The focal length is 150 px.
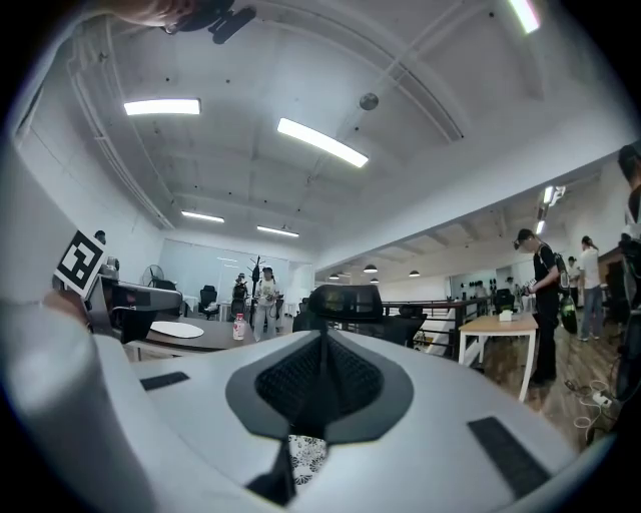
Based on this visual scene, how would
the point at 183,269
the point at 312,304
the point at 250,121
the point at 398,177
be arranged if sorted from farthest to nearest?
1. the point at 183,269
2. the point at 398,177
3. the point at 250,121
4. the point at 312,304

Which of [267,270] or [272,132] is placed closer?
[272,132]

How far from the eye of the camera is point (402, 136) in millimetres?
1901

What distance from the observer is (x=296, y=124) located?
4.207 ft

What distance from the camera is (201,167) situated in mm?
2554

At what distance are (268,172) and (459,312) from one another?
13.149 ft

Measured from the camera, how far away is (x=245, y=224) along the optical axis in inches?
172.69

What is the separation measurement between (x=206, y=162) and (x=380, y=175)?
12.216 ft

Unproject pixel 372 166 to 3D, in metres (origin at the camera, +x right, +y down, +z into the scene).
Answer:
(0.943, -1.743, 2.637)

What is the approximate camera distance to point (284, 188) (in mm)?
3381

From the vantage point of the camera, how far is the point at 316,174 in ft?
9.686

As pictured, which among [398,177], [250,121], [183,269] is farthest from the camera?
[183,269]

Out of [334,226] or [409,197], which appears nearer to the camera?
[409,197]

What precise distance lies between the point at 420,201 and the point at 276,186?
118.60 inches

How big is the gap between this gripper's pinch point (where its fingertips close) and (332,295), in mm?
623

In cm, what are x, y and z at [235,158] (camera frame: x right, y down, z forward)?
(-178.1, -196.5, 249.8)

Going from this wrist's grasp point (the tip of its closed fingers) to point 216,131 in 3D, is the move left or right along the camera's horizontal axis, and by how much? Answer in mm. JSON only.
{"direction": "left", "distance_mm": 1874}

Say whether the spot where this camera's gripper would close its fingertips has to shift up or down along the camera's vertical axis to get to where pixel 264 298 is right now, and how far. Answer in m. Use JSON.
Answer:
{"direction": "down", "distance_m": 0.725}

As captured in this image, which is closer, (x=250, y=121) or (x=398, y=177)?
(x=250, y=121)

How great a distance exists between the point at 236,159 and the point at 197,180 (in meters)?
1.421

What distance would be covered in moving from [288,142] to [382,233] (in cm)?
237.6

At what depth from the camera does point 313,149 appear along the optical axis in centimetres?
239.3

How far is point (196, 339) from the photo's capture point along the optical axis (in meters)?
0.646

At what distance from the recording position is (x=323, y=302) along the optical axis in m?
0.705

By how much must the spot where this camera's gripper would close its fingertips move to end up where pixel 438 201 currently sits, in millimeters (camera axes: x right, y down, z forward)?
(1628, -819, 1673)

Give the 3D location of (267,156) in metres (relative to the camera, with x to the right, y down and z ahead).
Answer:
(-1.084, -1.919, 2.525)

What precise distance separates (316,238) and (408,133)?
13.366 feet
